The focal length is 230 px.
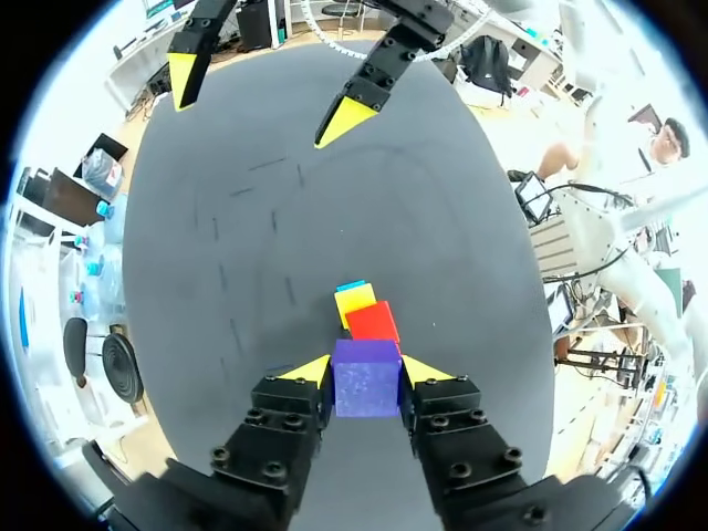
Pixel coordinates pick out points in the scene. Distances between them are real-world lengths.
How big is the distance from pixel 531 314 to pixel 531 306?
1.3 centimetres

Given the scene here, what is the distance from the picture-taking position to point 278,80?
1.035 ft

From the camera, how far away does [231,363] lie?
240 millimetres

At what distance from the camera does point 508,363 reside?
0.283m

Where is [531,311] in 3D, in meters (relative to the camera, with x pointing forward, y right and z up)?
(0.301, 0.268, -0.066)

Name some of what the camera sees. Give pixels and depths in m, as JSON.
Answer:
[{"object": "purple cube", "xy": [365, 386], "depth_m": 0.096}]

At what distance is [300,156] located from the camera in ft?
0.960

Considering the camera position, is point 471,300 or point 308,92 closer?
point 471,300

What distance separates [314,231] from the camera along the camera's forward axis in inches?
10.97

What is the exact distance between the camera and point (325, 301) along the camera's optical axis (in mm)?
268

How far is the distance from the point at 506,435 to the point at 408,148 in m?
0.497

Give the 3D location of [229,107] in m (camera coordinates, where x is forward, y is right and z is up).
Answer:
(0.294, -0.247, 0.297)

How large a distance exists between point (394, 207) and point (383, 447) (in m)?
0.324

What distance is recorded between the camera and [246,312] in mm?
253

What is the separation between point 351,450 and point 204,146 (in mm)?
510

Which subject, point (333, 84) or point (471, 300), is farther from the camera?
point (333, 84)

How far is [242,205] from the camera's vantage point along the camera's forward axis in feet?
0.893

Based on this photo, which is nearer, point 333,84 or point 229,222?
point 229,222
